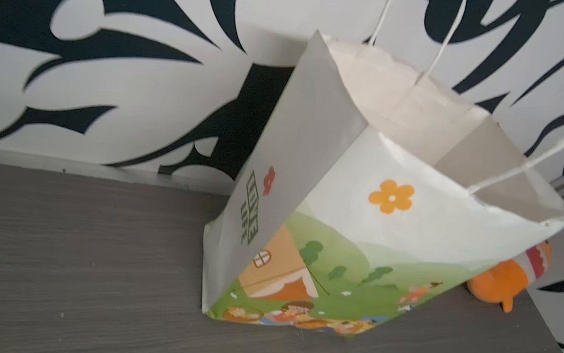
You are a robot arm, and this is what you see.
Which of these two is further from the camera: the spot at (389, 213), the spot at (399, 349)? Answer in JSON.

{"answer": "spot at (399, 349)"}

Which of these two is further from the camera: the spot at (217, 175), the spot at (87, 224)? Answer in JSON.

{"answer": "spot at (217, 175)"}

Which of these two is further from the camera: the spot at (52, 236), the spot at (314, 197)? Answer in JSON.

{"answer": "spot at (52, 236)"}

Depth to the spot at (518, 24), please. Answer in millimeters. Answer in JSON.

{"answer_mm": 422}

